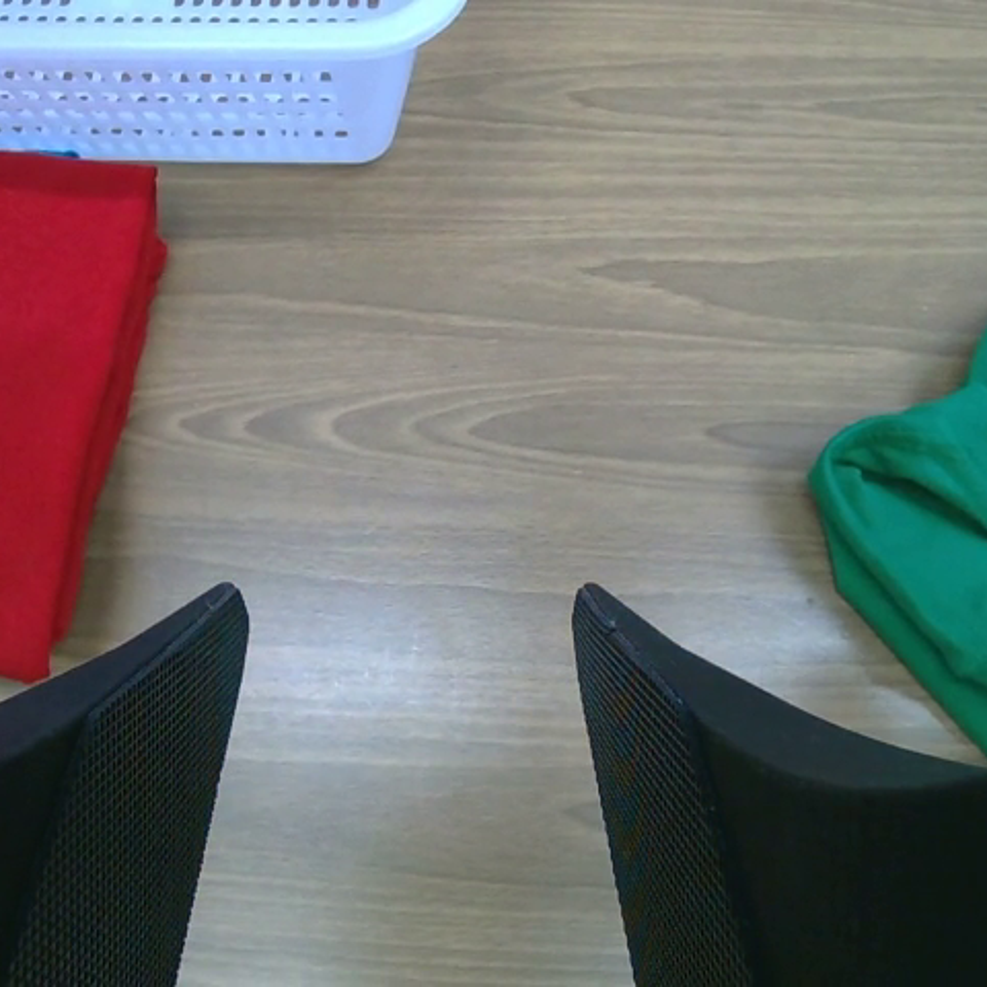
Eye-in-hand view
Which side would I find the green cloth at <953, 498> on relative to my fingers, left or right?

That's right.

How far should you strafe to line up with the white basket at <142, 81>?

My estimate is 10.1 cm left.

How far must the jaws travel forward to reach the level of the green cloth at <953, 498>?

10.2 cm.

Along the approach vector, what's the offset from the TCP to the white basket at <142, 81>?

The white basket at <142, 81> is 22.1 cm ahead.

